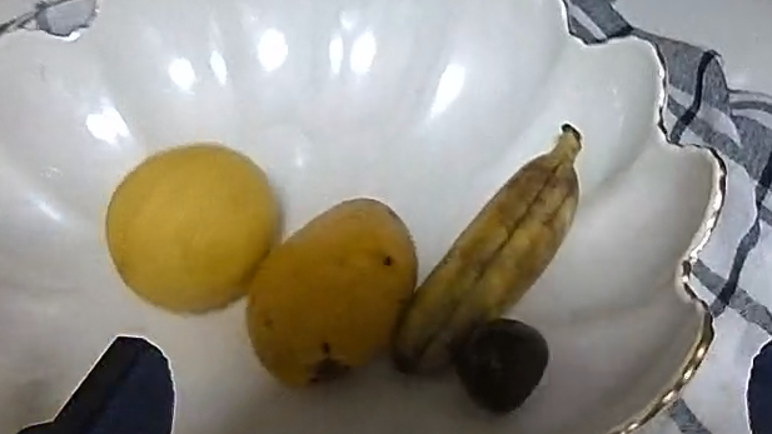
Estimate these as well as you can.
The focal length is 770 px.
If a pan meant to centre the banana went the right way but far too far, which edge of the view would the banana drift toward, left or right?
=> left
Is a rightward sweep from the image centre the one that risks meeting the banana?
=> yes
